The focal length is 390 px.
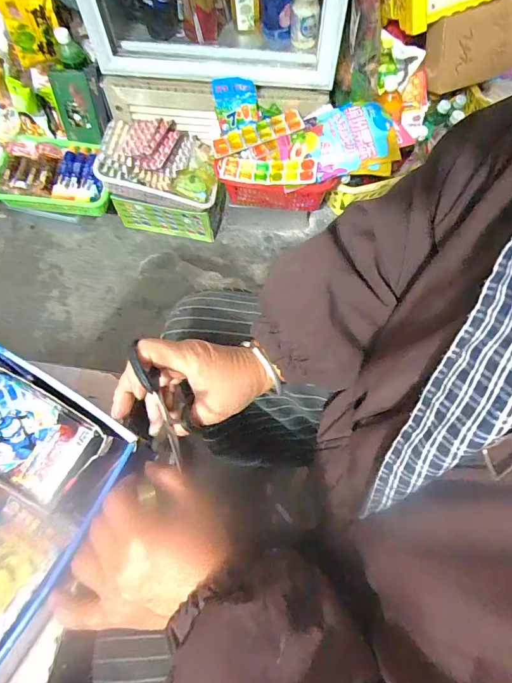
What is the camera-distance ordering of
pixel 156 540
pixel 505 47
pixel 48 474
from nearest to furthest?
pixel 156 540, pixel 48 474, pixel 505 47

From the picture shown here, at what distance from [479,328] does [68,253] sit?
1.020 m

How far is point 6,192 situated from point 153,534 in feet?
2.989

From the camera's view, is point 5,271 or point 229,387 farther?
point 5,271

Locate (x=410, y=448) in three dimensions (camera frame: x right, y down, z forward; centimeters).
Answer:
(7.1, 4.8, 18.1)

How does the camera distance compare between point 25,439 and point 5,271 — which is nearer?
point 25,439

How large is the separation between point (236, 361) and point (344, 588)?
0.182 m

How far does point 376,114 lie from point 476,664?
903mm

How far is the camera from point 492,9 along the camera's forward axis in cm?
78.1

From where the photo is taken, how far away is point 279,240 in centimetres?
103.1

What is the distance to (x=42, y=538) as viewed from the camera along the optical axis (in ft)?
1.099

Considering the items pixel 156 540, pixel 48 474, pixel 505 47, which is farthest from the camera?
pixel 505 47

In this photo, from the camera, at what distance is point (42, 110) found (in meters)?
0.897

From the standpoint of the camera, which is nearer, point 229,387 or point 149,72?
point 229,387

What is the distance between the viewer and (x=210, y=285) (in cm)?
97.4

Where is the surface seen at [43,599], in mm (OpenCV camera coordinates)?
(-152, 183, 300)

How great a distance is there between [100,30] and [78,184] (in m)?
0.311

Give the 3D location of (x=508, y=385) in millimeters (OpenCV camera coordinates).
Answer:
(92, 16, 141)

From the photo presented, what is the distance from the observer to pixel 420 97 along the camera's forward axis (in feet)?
2.954

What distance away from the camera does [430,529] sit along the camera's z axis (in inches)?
6.96

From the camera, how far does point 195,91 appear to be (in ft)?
2.814

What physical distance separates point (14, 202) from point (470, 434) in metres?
1.040

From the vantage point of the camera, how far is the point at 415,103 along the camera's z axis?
0.907 metres
